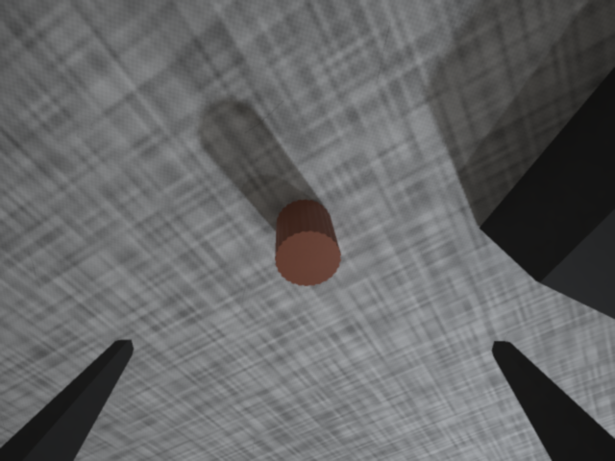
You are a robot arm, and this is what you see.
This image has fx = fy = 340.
Query: Do we move right or left to line up with the point at 22,59?
Result: Left.
Query: Looking at the image, does the point at 38,73 sit to the right of the end effector?
Result: No.
Query: find the forward offset of the cap from the fingertips along the gripper's pointing direction
Measure in millimeters.
Result: About 42 millimetres.
Query: Estimate how far the cap sits to the left or right of the gripper tips. Measure in millimeters.
Result: Left: 2 millimetres.
Query: by how far is the cap above or below the gripper axis in the wrist cam image
Measure in millimeters.
Result: Up: 10 millimetres.
